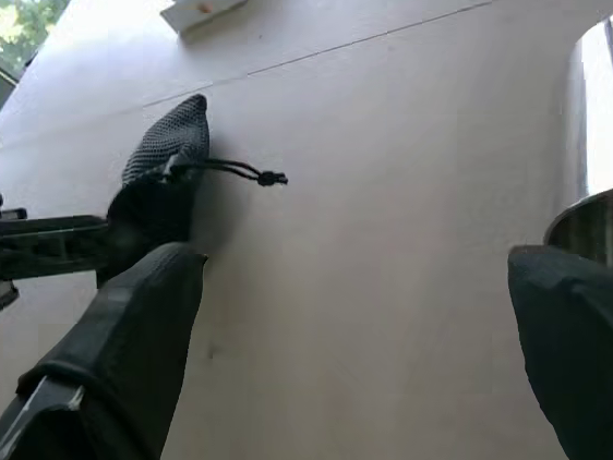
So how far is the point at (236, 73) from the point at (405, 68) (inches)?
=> approx. 6.0 inches
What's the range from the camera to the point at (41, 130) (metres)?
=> approx. 0.521 metres
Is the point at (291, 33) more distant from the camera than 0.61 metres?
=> no
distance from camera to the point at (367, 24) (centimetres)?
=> approx. 29.4 centimetres
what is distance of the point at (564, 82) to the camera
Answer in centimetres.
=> approx. 19.1 centimetres
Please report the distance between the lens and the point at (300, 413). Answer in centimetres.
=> approx. 18.0 centimetres
